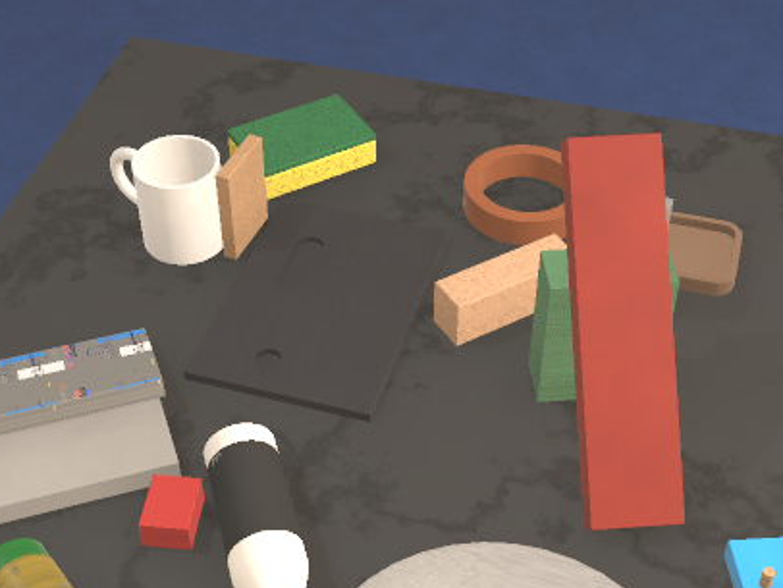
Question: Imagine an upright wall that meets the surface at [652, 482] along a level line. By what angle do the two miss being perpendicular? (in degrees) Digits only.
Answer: 44

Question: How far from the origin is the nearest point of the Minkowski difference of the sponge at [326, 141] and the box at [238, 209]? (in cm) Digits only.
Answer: 2

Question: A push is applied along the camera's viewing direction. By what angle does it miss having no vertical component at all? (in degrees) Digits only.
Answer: 43

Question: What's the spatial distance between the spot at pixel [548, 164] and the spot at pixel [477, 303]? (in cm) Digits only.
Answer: 20

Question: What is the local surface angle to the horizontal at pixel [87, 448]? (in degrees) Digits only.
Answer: 0

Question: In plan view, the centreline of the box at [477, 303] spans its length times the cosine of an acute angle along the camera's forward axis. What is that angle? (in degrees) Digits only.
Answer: 59

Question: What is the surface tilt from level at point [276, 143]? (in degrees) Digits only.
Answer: 0

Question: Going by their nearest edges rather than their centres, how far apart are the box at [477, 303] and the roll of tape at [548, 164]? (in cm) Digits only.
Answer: 3

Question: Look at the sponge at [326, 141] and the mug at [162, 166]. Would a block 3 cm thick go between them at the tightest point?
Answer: yes

